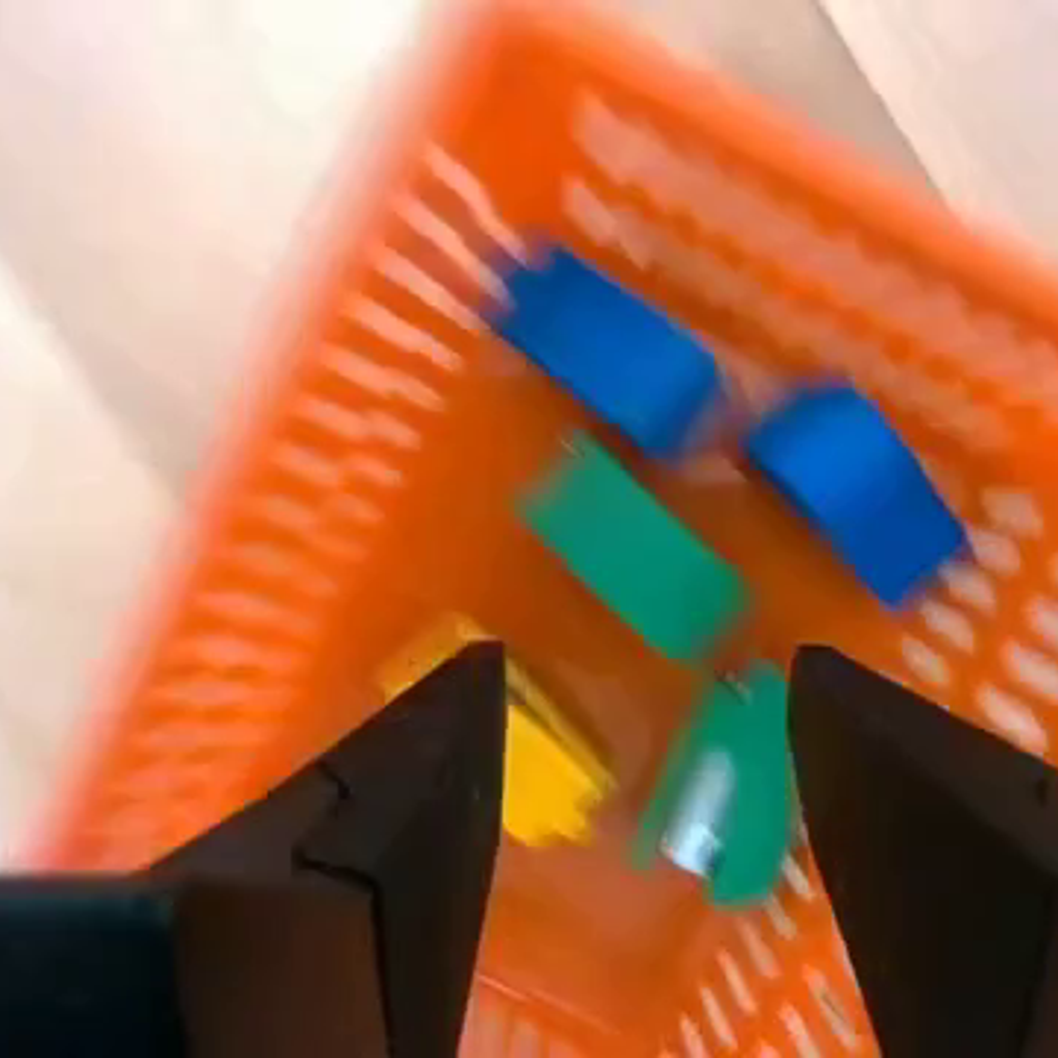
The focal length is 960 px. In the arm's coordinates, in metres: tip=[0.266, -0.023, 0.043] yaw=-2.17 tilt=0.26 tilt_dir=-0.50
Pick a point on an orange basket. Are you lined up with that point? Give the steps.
Orange basket: pixel (1015, 442)
Going straight down, the gripper lands at: (645, 622)
Error right in the picture ≈ 0.058 m
Error up in the picture ≈ 0.029 m
Picture right, in the arm's axes = (cos(yaw), sin(yaw)) = (cos(-2.17), sin(-2.17)) = (-0.564, -0.826)
Picture up, in the arm's axes = (-sin(yaw), cos(yaw)) = (0.826, -0.564)
Move = error right * picture right + error up * picture up = 0.058 * (-0.564, -0.826) + 0.029 * (0.826, -0.564) = (-0.009, -0.064) m
New position = tip + move = (0.266, -0.023) + (-0.009, -0.064) = (0.257, -0.087) m
Length of the move = sqrt((-0.009)^2 + (-0.064)^2) = 0.065 m
Lined up (within 0.02 m)? 0.065 >= 0.02, so no
